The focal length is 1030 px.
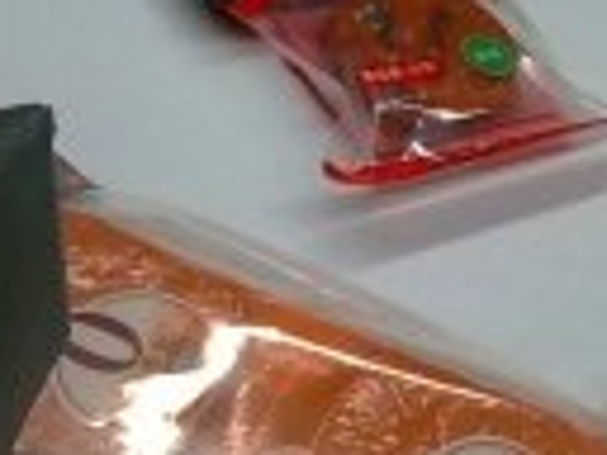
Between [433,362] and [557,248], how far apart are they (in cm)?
7.5

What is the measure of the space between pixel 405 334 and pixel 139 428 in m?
0.070

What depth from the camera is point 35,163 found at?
0.098 meters

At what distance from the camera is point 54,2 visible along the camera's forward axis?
32.6 cm

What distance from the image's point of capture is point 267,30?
0.311m

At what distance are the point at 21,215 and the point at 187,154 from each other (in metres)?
0.196

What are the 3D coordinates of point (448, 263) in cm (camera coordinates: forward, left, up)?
(27.8, -4.0, -1.0)

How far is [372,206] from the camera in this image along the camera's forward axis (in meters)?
0.288

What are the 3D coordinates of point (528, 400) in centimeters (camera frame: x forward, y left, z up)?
(22.9, -5.1, -3.9)

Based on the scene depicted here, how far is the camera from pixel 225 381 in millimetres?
216

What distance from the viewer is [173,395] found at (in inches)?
8.34

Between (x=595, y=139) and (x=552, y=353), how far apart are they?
0.093 metres

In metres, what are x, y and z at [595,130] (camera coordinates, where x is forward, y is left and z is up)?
(0.313, -0.091, 0.030)

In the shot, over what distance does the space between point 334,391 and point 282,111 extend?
0.372 feet

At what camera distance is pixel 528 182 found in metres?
0.306

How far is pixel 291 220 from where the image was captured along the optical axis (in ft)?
0.916

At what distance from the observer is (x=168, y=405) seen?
210 millimetres

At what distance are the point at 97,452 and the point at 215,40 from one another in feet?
0.537
